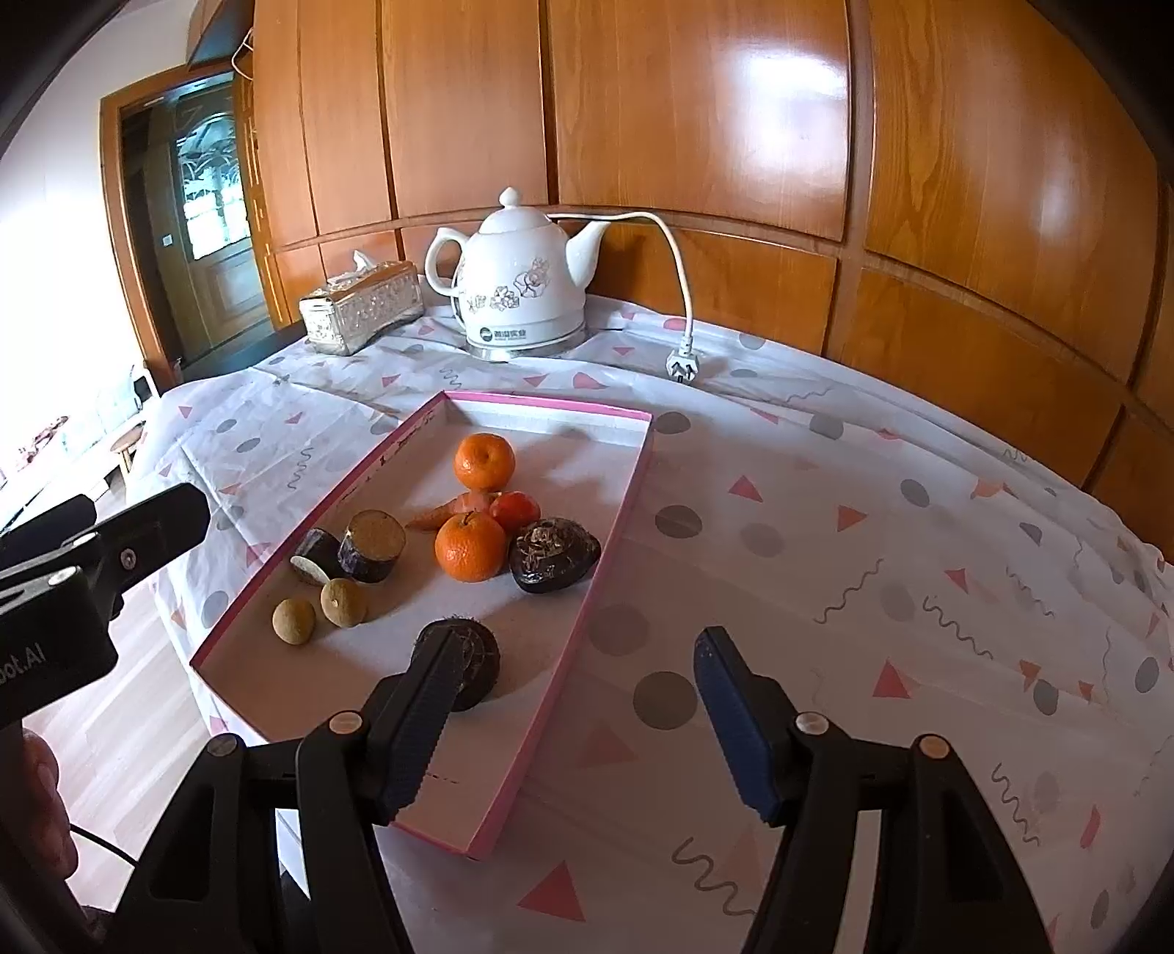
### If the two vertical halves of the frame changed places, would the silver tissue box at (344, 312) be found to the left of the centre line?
no

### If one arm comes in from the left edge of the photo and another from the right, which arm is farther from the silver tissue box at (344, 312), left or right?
right

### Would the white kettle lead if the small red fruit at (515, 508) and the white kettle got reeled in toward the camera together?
no

